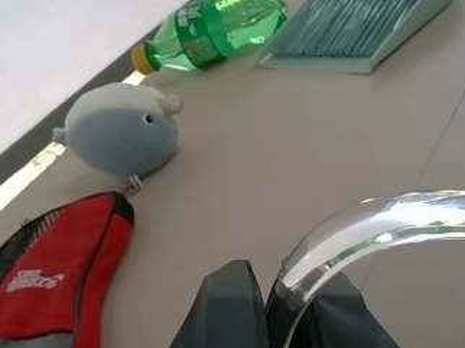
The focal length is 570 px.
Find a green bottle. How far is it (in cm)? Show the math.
Position in the image: (234, 18)
Edges: (194, 0), (221, 59)
Size in pixels = √((221 − 194)² + (59 − 0)²) = 65 px
Actual size ≈ 6.1 cm
Depth = focal length × actual size / size in pixels = 570 × 6.1 / 65 = 53.5 cm
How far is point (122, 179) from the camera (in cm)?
43.6
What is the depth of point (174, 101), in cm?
41.7
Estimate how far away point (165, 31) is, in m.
0.561
